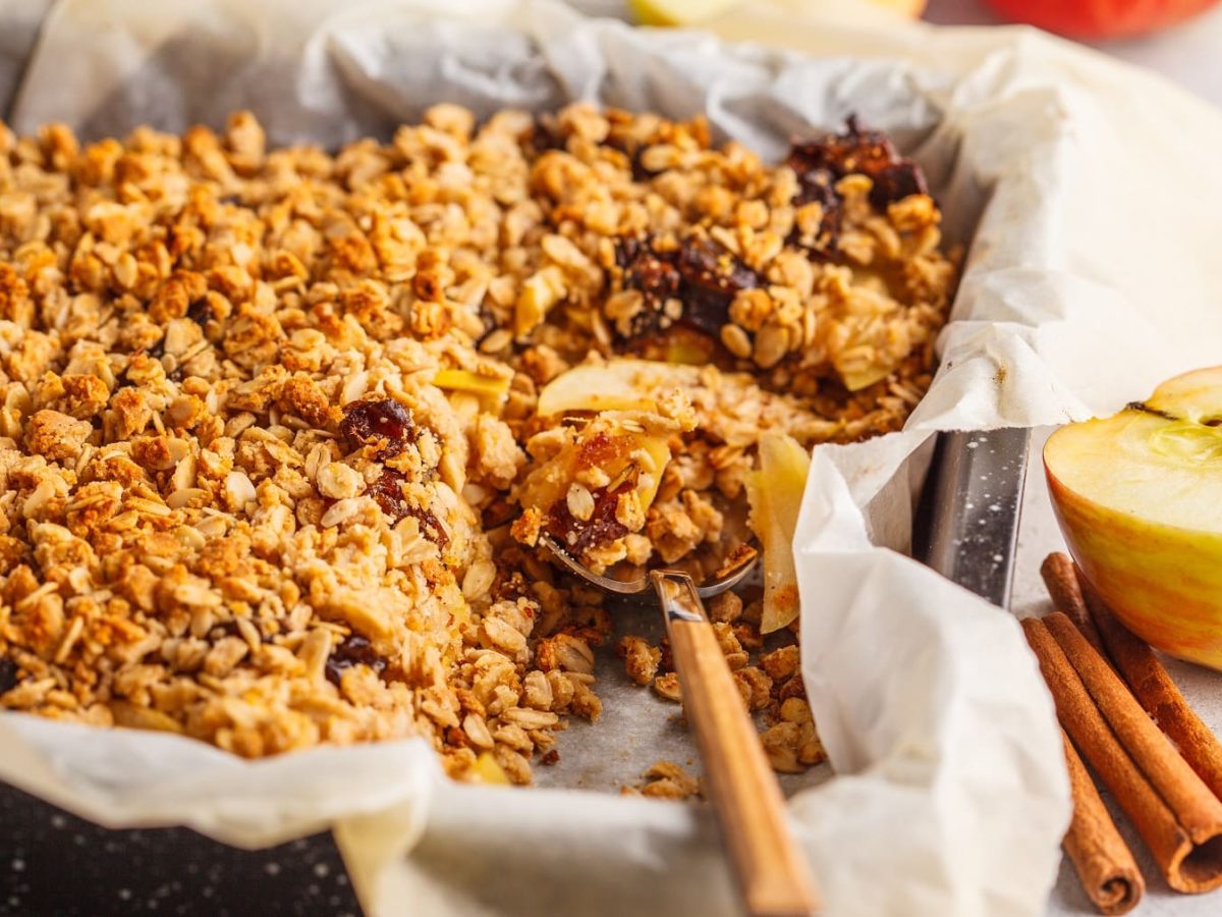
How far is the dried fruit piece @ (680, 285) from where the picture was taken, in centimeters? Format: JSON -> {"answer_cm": 50.5}
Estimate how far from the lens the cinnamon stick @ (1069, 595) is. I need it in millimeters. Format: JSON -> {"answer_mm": 481}
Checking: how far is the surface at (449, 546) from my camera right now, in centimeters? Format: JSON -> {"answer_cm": 45.2}
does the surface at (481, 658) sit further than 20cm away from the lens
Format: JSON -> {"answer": true}
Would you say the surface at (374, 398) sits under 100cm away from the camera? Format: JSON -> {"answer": true}
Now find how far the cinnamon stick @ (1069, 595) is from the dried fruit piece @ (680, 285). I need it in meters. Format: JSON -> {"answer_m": 0.123}
